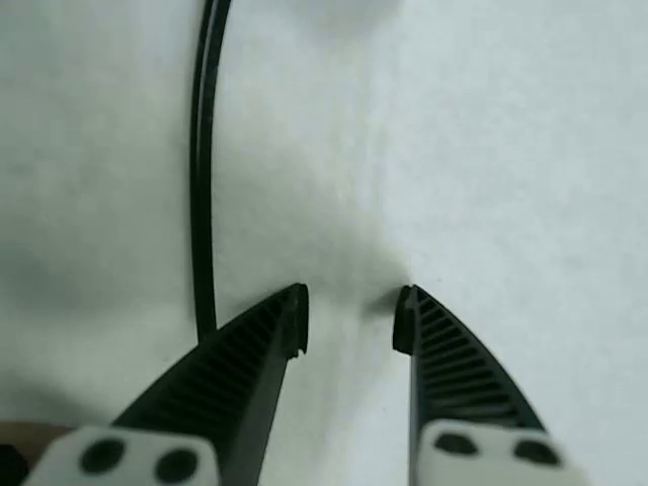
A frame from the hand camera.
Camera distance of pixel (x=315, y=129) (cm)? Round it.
11 cm
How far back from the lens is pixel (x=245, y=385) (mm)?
91 mm
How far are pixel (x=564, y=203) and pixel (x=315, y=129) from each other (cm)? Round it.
7 cm
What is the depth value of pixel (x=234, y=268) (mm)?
118 mm
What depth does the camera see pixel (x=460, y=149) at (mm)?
112 mm
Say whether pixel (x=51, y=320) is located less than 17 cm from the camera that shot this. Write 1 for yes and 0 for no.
1
